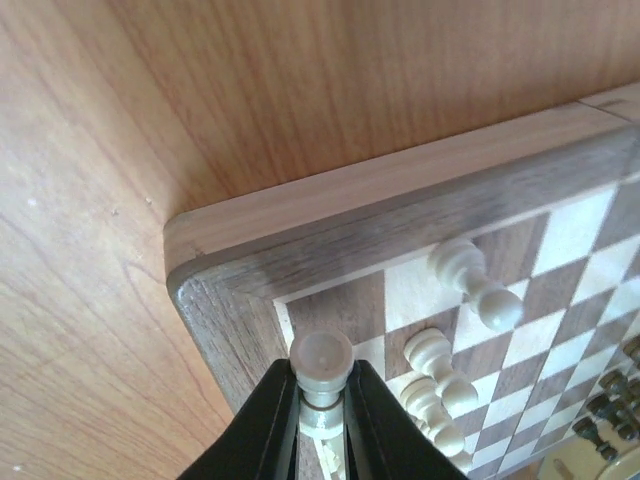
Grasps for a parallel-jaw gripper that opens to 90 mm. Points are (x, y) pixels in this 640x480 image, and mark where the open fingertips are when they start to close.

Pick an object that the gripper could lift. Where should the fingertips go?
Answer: [[425, 320], [502, 203]]

